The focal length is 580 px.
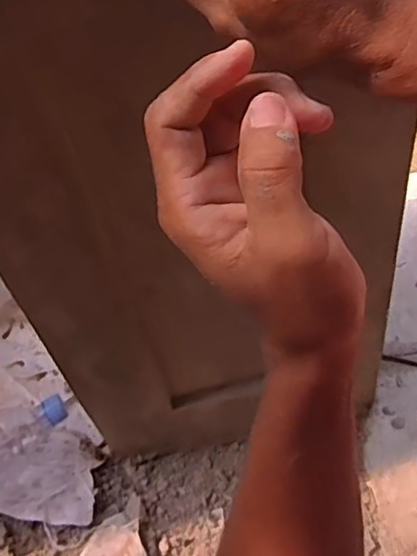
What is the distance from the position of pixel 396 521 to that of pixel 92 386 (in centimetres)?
40.7

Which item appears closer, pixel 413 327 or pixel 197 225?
pixel 197 225

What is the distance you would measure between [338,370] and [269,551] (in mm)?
109

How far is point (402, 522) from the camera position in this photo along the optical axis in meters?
0.76

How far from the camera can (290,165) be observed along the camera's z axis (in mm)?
198

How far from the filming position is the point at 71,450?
0.81 metres

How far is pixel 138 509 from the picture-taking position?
76.3 cm

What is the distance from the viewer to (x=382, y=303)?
25.37 inches

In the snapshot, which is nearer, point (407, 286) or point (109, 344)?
point (109, 344)

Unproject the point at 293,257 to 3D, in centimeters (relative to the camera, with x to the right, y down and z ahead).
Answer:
(3.0, -0.8, 20.1)

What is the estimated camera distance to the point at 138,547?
725mm

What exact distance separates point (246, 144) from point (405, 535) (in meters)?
0.68

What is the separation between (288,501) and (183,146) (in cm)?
17.6

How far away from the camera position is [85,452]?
0.81 meters

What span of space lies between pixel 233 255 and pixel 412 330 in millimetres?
756

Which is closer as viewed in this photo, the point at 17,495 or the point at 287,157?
the point at 287,157

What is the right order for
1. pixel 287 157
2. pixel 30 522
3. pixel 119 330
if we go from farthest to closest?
pixel 30 522, pixel 119 330, pixel 287 157

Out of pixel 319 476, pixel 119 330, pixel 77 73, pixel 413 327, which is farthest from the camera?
pixel 413 327

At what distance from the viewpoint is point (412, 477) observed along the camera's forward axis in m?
0.78

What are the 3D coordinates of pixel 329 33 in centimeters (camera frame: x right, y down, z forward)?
(4.8, -9.8, 21.9)

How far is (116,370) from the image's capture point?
0.65 meters

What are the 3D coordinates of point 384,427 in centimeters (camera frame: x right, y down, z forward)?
(24.0, 19.7, 82.3)

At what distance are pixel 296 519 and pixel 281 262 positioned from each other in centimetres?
14.9
